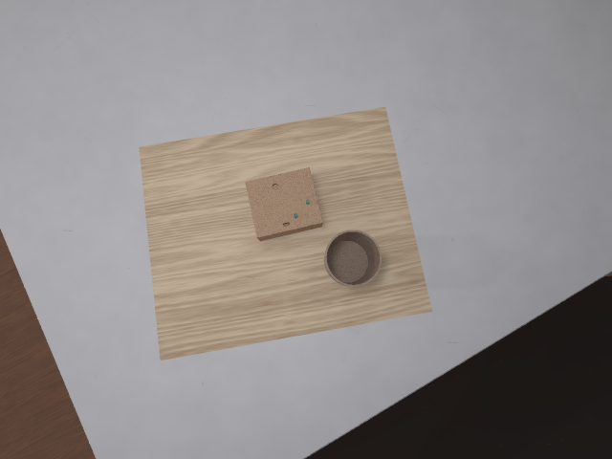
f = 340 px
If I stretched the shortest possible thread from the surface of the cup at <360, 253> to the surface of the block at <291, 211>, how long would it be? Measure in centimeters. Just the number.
2.6
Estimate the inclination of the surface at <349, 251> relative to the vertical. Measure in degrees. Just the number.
90
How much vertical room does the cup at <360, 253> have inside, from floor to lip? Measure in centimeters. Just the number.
5.9
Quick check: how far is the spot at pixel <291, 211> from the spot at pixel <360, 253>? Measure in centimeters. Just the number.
10.7
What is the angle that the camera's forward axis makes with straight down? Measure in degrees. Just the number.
9
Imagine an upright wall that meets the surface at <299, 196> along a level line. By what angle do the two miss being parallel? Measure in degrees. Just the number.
90
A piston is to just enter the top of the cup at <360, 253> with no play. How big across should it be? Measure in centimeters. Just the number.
6.1
